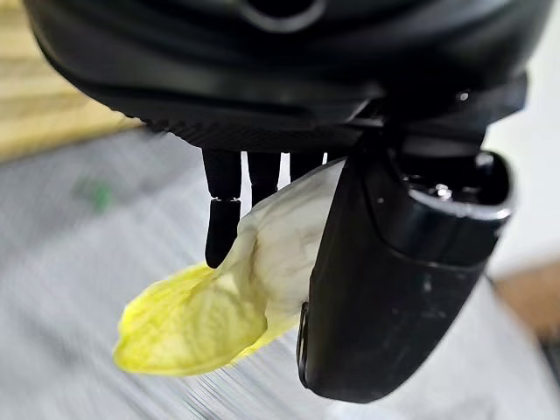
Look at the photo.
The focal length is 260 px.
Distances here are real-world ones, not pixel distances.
est. distance pixel column 260, row 321 to pixel column 192, row 117: 0.081 meters
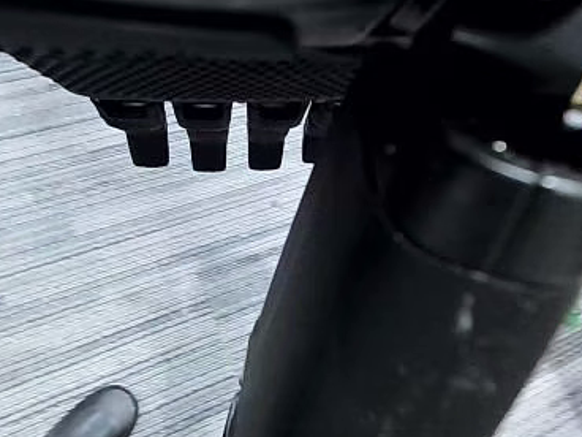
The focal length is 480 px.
est. distance pixel column 162, row 345 to pixel column 10, row 190: 0.286 meters
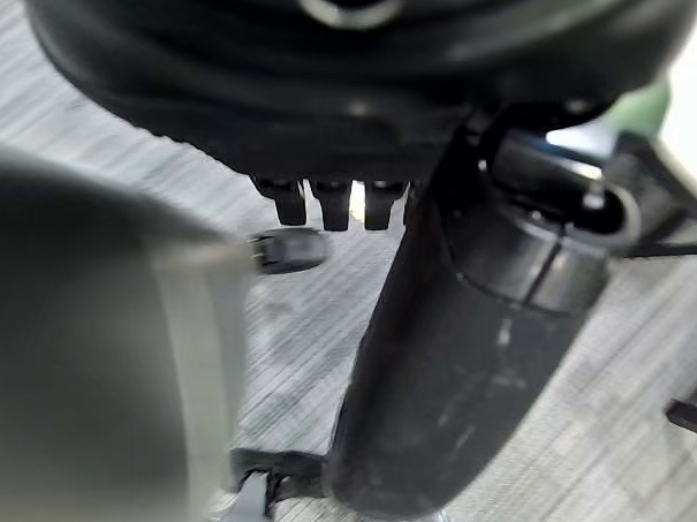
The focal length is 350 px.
est. distance pixel column 4, row 482 to pixel column 606, row 379: 0.838 meters
